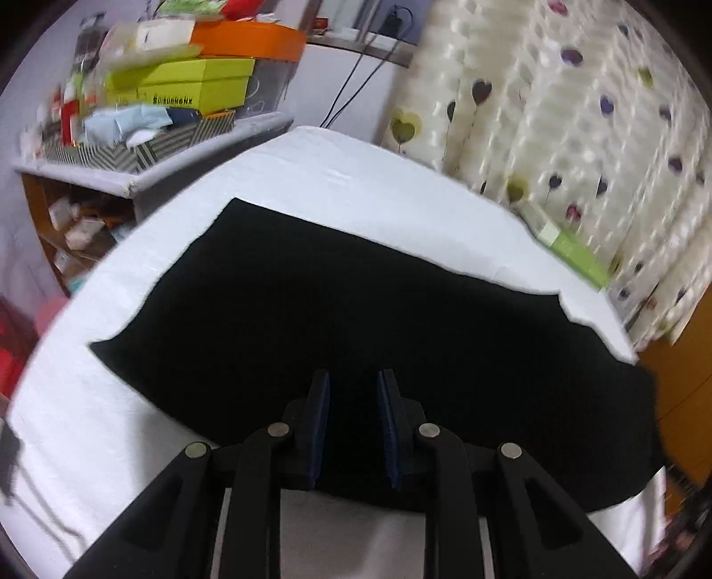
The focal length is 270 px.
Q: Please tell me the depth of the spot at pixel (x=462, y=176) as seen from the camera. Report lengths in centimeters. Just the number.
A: 50.9
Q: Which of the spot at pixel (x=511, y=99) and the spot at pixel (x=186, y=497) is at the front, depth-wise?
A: spot at pixel (x=186, y=497)
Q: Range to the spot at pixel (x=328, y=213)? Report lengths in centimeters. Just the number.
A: 23.0
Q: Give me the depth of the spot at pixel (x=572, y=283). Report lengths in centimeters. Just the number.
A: 36.9
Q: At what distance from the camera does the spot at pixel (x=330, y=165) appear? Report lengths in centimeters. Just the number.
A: 31.0
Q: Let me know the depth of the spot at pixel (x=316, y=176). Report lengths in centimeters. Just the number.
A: 27.5
